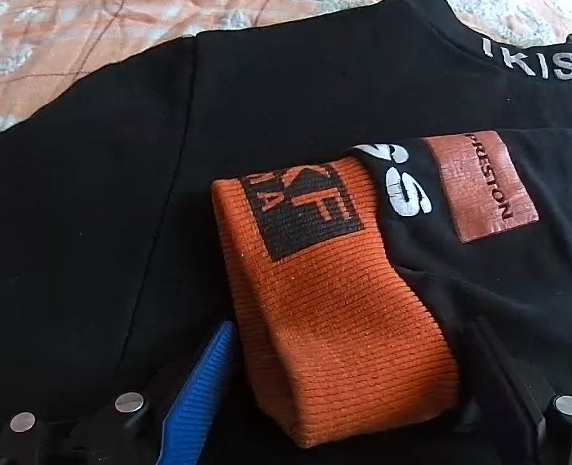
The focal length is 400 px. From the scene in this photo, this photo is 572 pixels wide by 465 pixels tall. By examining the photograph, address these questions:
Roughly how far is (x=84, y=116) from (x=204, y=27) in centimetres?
8.3

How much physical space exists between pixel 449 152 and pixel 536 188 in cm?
4.7

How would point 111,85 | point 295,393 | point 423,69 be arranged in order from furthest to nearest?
point 423,69 > point 111,85 > point 295,393

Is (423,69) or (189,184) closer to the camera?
(189,184)

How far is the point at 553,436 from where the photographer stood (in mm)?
57

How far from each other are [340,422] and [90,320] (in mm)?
75

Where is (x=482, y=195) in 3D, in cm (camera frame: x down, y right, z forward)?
(-1.5, 7.7, 14.3)

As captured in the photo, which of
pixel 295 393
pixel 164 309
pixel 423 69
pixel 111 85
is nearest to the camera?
pixel 295 393

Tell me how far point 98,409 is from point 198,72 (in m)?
0.12

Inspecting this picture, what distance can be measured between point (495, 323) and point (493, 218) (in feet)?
0.15

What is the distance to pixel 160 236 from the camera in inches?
4.73

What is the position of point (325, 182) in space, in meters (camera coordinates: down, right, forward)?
(-0.016, 0.012, 0.125)

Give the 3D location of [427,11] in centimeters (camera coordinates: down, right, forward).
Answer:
(-11.6, 7.0, 17.4)

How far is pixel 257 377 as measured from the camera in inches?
4.03

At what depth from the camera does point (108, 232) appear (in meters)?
0.12

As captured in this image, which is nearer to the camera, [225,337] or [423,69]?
[225,337]

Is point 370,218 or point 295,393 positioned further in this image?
point 370,218

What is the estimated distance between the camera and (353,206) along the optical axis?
12.3cm

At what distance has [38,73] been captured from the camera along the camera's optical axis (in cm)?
15.8

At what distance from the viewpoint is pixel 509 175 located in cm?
14.9

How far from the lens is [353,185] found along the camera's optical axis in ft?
0.42

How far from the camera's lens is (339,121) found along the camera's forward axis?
0.479 feet

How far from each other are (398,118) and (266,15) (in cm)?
9.6
